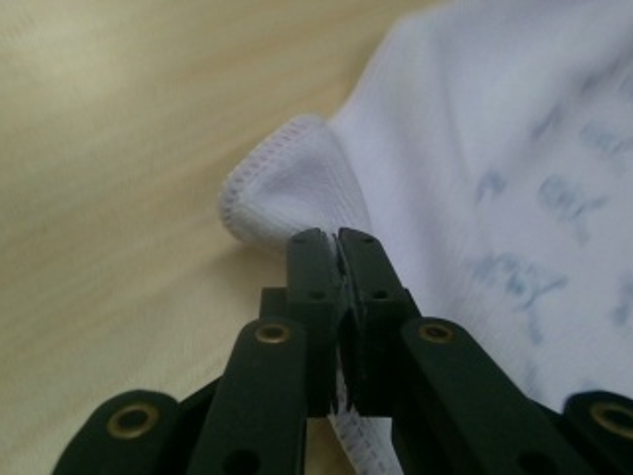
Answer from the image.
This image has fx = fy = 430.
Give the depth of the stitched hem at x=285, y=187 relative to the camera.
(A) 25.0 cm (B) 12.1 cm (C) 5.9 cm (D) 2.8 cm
(B) 12.1 cm

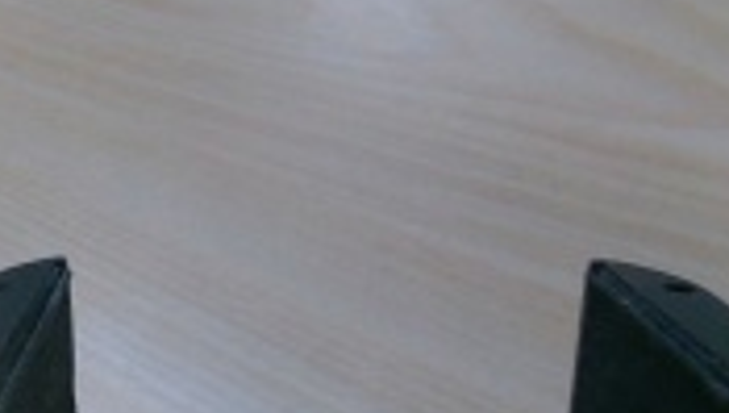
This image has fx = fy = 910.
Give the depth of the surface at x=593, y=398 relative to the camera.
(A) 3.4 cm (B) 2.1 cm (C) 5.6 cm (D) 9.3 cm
(D) 9.3 cm

